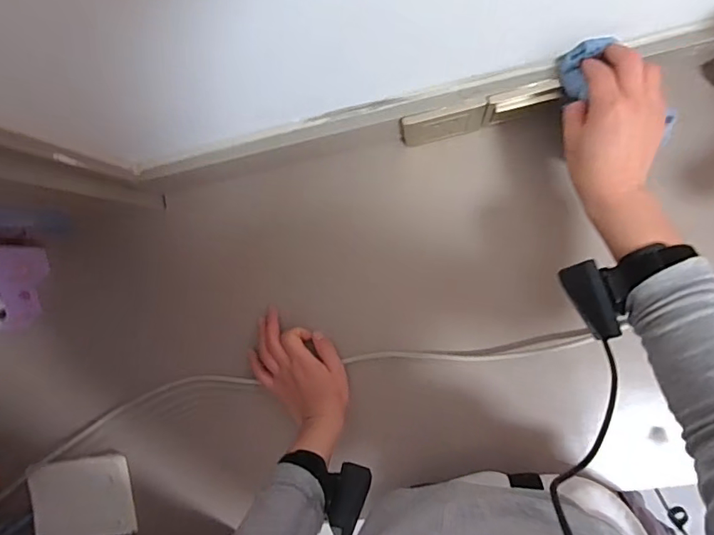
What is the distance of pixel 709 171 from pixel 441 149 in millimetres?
290

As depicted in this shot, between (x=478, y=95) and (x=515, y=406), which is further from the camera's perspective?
(x=515, y=406)

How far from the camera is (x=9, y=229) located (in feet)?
1.907

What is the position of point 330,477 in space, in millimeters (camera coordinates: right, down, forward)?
(-28, 220, 489)

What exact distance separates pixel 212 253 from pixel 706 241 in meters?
0.643

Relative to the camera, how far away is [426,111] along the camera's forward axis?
492 millimetres

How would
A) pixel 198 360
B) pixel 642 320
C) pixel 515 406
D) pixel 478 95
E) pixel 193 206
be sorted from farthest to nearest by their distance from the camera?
pixel 198 360 > pixel 193 206 > pixel 515 406 > pixel 478 95 > pixel 642 320

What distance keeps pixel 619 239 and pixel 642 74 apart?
139 mm

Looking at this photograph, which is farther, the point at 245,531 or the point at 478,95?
the point at 478,95

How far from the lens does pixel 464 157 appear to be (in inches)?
22.40

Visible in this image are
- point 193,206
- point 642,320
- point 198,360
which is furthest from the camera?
point 198,360

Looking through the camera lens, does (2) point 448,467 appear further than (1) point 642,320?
Yes

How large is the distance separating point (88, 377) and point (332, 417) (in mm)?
427

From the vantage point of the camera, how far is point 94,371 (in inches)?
28.46

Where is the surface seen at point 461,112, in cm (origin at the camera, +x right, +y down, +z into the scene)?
(10.6, -15.7, 48.9)

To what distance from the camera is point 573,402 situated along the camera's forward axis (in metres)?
0.549

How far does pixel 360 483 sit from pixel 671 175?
0.478 meters

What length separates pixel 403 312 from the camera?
60.4 cm

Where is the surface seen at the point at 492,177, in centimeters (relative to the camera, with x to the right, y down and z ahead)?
(16.0, -10.6, 56.6)

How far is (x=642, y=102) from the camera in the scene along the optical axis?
1.326 ft

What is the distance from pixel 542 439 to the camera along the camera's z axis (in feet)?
1.828

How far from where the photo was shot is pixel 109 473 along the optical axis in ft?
2.020

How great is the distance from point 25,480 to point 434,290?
0.603 meters
